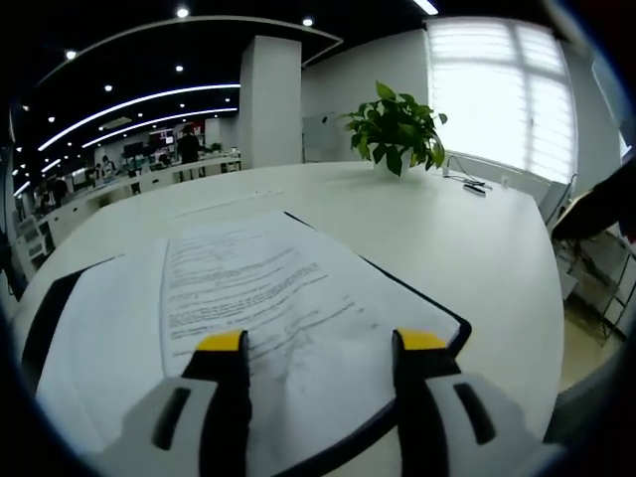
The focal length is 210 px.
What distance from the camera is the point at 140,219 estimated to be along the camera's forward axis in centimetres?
36.0

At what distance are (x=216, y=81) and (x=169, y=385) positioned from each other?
550.3 cm

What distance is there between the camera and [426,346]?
79mm

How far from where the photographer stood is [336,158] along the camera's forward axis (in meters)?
3.09

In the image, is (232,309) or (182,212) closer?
(232,309)

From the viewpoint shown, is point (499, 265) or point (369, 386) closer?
point (369, 386)

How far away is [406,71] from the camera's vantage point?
180.1cm

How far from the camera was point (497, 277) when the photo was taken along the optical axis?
0.571ft

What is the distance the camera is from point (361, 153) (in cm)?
75.3

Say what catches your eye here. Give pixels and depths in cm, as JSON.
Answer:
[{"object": "printed page", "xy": [258, 288], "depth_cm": 15.9}]

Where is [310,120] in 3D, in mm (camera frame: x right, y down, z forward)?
(-171, -2023, 3197)

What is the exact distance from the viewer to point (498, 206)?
0.48 meters

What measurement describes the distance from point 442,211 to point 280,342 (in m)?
0.41

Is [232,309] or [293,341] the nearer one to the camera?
[293,341]

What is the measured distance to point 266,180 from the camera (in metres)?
0.67

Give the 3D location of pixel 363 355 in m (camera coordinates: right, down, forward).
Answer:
(0.024, 0.066, 0.103)

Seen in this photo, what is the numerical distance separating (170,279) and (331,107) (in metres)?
3.60

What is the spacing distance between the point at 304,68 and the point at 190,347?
15.593 ft
